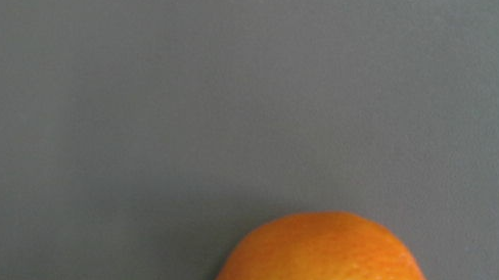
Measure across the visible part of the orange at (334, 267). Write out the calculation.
True size: about 6.0 cm
Endpoints: (223, 267), (417, 267)
Apparent size = 417 - 223 = 194 px
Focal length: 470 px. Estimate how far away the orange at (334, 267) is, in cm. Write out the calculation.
Depth = focal length * true size / apparent size = 470 * 6.0 / 194 = 14.5 cm
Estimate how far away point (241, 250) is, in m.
0.148
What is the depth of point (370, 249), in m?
0.139
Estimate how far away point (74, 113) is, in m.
0.185
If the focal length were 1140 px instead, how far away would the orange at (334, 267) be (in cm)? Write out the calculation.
Depth = focal length * true size / apparent size = 1140 * 6.0 / 194 = 35.3 cm
